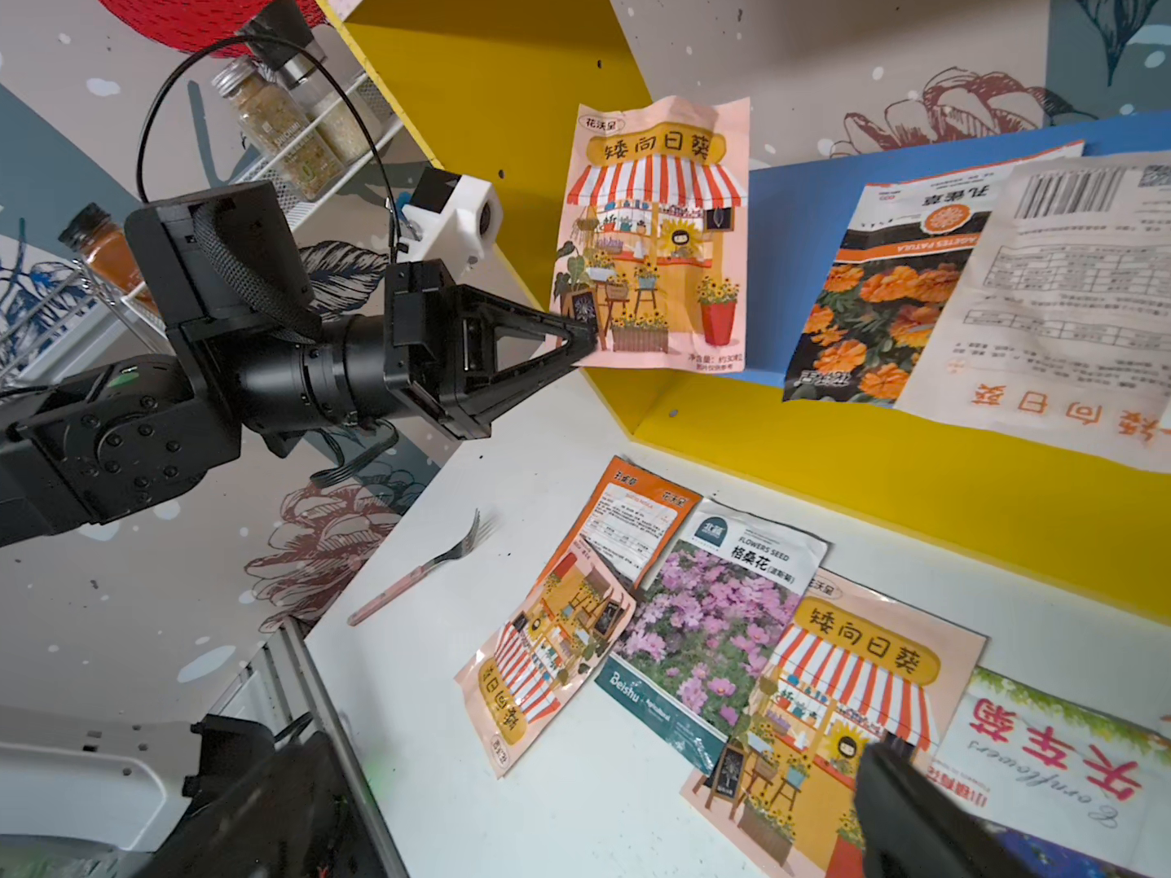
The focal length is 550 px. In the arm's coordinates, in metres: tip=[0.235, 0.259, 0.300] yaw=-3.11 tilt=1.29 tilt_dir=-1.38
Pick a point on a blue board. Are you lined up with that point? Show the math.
Blue board: at (806, 195)
Where the gripper would land if lowered vertically: below the image
Gap right in the image: about 0.118 m
Gap up in the image: about 0.388 m
Image right, in the arm's axes = (cos(yaw), sin(yaw)) = (cos(-3.11), sin(-3.11)) = (-1.000, -0.032)
Image up, in the arm's axes = (-sin(yaw), cos(yaw)) = (0.032, -1.000)
Move = gap right * image right + gap up * image up = 0.118 * (-1.000, -0.032) + 0.388 * (0.032, -1.000) = (-0.106, -0.392) m
Goal = tip + move = (0.235, 0.259) + (-0.106, -0.392) = (0.129, -0.133) m
Length of the move = sqrt((-0.106)^2 + (-0.392)^2) = 0.406 m
Lined up (within 0.02 m)? 0.406 >= 0.02, so no
